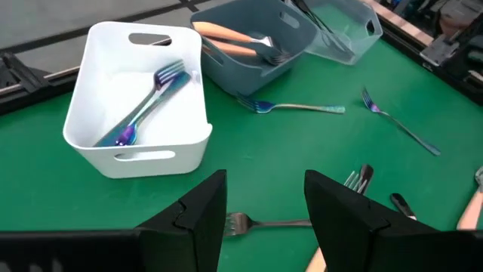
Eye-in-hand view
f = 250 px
**Question:** If this photo were printed mirror-reversed across a two-page spread, which page would the white bin seen at [119, 64] be on, right or left?
**Answer:** right

**Question:** Is the horizontal gap from the white bin seen at [119, 64] to the left edge bigger than half the image width?
**Answer:** no

